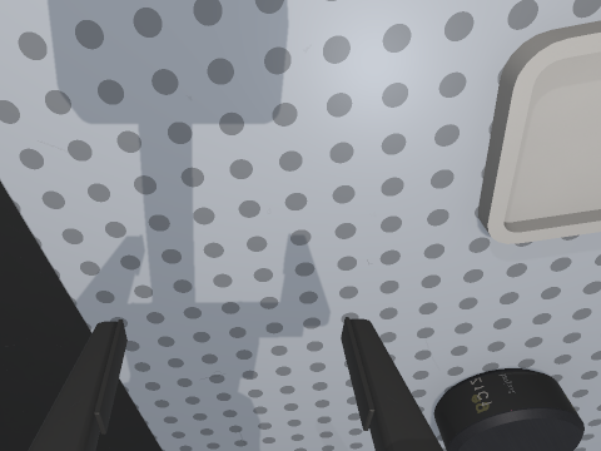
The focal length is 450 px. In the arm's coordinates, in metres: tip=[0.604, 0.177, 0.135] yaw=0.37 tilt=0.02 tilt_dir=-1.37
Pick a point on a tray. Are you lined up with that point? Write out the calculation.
Tray: at (565, 135)
Where the gripper would land: (233, 160)
Offset right in the image: about 0.141 m
Offset up in the image: about 0.013 m
Image right, in the arm's axes = (cos(yaw), sin(yaw)) = (cos(0.37), sin(0.37)) = (0.932, 0.362)
Image up, in the arm's axes = (-sin(yaw), cos(yaw)) = (-0.362, 0.932)
Move = offset right * image right + offset up * image up = 0.141 * (0.932, 0.362) + 0.013 * (-0.362, 0.932) = (0.127, 0.063) m
Goal = tip + move = (0.604, 0.177) + (0.127, 0.063) = (0.731, 0.240) m
Distance to move = sqrt(0.127^2 + 0.063^2) = 0.142 m
Lined up (within 0.02 m)? 0.142 >= 0.02, so no
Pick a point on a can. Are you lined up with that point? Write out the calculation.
Can: at (508, 414)
Where the gripper would land: (233, 160)
Offset right in the image: about 0.166 m
Offset up in the image: about -0.160 m
Image right, in the arm's axes = (cos(yaw), sin(yaw)) = (cos(0.37), sin(0.37)) = (0.932, 0.362)
Image up, in the arm's axes = (-sin(yaw), cos(yaw)) = (-0.362, 0.932)
Move = offset right * image right + offset up * image up = 0.166 * (0.932, 0.362) + (-0.160) * (-0.362, 0.932) = (0.213, -0.089) m
Goal = tip + move = (0.604, 0.177) + (0.213, -0.089) = (0.817, 0.088) m
Distance to move = sqrt(0.213^2 + (-0.089)^2) = 0.231 m
Lined up (within 0.02 m)? 0.231 >= 0.02, so no
